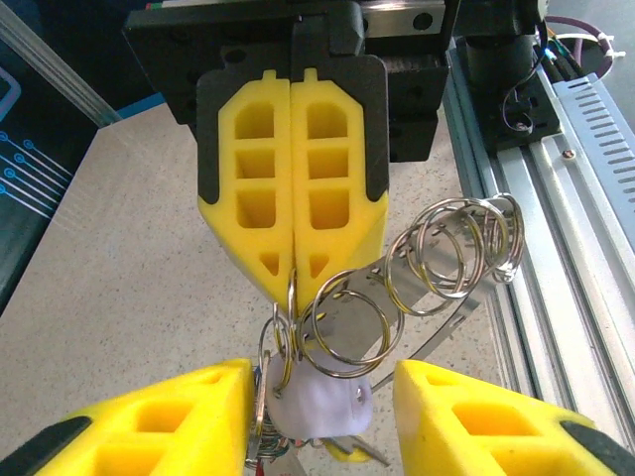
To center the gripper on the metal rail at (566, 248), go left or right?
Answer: right
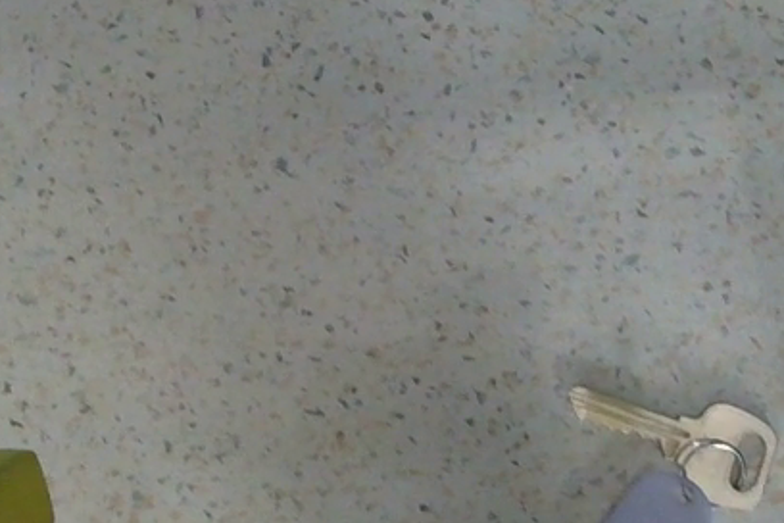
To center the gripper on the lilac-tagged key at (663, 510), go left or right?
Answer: right
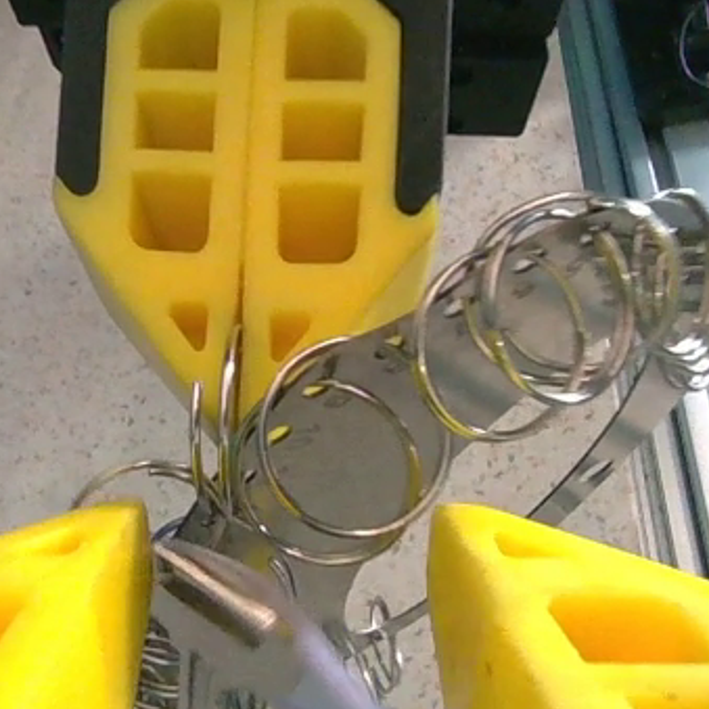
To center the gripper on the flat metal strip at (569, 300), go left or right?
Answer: right
